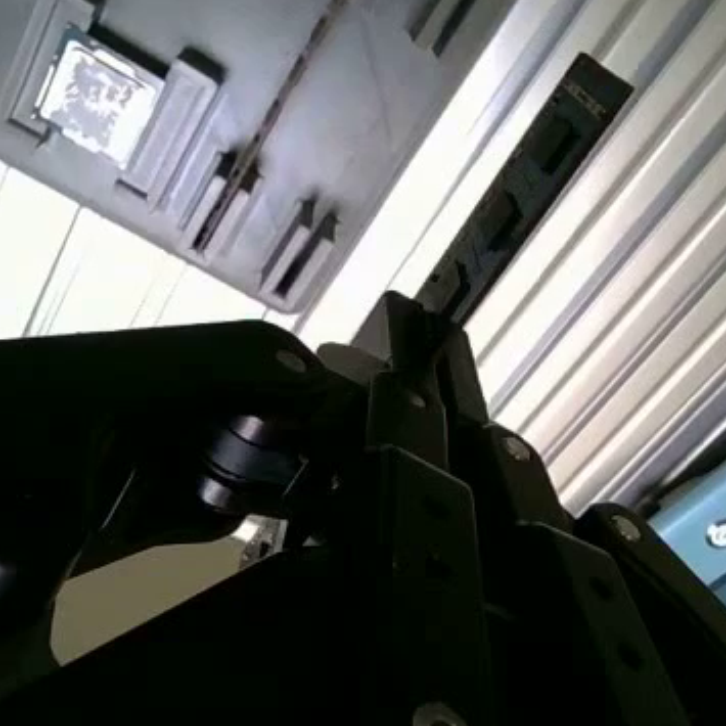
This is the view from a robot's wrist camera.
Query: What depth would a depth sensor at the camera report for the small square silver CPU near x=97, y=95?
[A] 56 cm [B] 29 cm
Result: [B]
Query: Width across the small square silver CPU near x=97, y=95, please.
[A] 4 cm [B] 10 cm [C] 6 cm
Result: [A]
